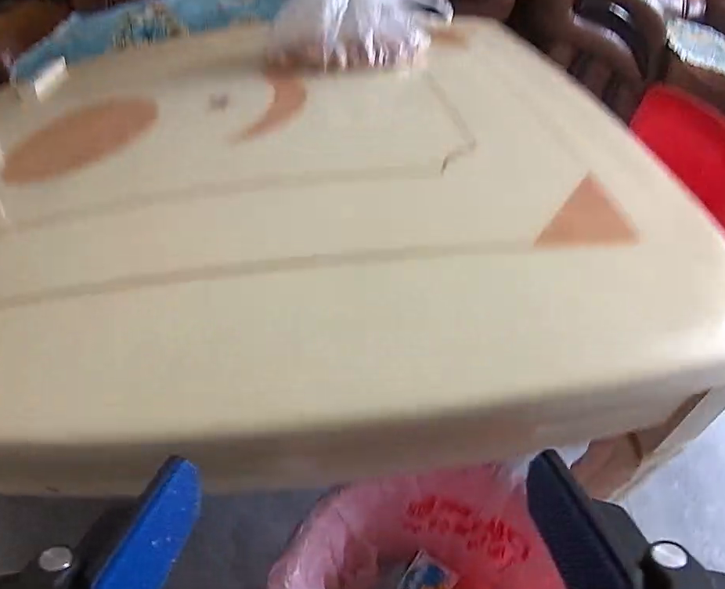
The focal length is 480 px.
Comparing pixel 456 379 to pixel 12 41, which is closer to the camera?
pixel 456 379

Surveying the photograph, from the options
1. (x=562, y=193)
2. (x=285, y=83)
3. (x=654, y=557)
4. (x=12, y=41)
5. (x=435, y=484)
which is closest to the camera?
(x=654, y=557)

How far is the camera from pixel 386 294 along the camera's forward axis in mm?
284

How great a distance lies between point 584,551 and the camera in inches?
2.94

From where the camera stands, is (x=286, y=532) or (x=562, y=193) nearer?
(x=562, y=193)

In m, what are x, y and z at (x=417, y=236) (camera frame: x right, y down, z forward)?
(0.037, -0.039, 0.322)

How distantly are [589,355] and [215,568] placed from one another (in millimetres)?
576

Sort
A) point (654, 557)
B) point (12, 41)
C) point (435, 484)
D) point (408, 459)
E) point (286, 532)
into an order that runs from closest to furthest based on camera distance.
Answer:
point (654, 557) → point (408, 459) → point (435, 484) → point (286, 532) → point (12, 41)

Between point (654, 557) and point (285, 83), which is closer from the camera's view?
point (654, 557)

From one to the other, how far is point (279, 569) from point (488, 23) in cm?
90.9

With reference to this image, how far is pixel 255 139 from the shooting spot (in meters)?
0.422

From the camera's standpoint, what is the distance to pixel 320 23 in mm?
519

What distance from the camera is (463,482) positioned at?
411mm

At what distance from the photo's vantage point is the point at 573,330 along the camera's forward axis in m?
0.266

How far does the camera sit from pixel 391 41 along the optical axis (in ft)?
1.825

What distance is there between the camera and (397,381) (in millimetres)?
241

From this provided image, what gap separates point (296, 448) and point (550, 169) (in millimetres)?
320

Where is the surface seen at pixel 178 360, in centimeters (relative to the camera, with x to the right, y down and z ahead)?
(-10.1, 3.5, 25.0)

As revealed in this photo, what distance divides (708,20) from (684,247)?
6.952ft

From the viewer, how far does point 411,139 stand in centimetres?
41.9

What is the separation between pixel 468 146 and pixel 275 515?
548mm

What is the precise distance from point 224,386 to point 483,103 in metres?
0.412

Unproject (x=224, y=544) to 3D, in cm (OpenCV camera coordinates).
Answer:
(-19.8, 35.1, 59.6)
